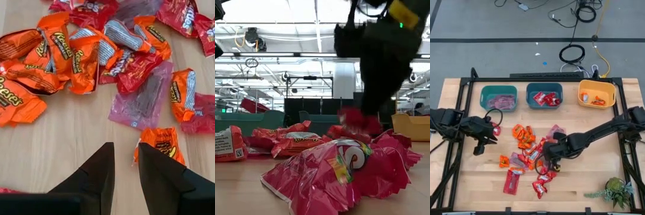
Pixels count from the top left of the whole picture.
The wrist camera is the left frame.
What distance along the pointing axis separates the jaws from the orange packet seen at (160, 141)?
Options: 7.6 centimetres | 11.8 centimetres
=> 11.8 centimetres
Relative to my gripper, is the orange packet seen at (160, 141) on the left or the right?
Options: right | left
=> right
